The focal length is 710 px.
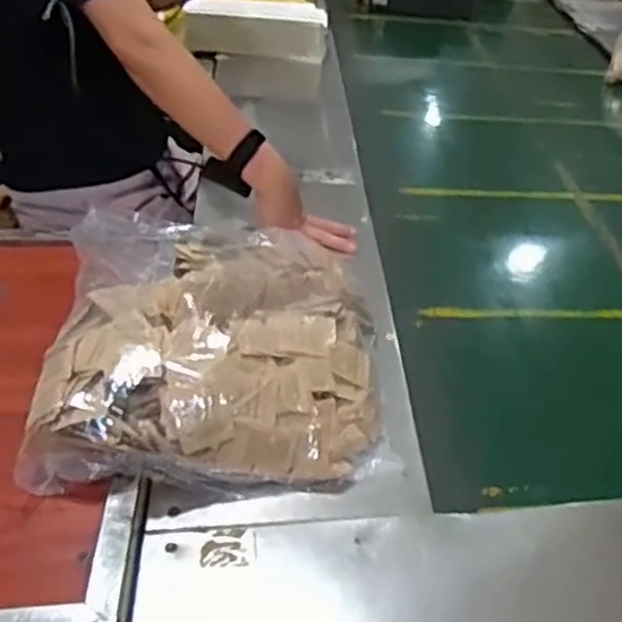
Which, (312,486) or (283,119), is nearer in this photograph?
(312,486)

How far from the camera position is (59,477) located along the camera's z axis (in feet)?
2.146

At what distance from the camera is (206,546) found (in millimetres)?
642

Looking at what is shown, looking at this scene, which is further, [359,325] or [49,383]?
[359,325]

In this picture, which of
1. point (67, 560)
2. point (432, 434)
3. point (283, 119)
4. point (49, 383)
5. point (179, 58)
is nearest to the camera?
point (67, 560)

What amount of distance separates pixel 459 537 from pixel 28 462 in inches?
15.13

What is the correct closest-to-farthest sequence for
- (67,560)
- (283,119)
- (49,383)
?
(67,560)
(49,383)
(283,119)

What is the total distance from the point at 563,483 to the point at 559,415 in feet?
0.398

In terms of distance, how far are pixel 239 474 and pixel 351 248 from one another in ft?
1.559

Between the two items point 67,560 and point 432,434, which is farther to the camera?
point 432,434

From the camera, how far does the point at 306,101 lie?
1752 millimetres

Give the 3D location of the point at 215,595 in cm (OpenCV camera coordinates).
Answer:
(-7.9, 24.1, 60.5)

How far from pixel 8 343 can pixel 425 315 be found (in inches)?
19.88

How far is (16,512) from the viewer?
2.122 ft

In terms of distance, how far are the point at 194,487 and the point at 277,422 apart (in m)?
0.098

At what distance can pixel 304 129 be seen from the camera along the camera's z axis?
178.7 cm

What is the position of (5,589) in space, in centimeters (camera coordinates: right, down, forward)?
(-24.1, 22.5, 59.8)

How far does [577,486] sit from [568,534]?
0.520 ft

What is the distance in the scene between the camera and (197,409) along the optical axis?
2.206 feet

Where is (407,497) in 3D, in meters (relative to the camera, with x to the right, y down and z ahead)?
(0.097, 0.187, 0.694)

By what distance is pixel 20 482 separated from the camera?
65.3cm

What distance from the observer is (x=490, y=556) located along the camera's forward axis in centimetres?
61.7

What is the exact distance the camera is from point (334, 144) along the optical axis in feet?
6.055
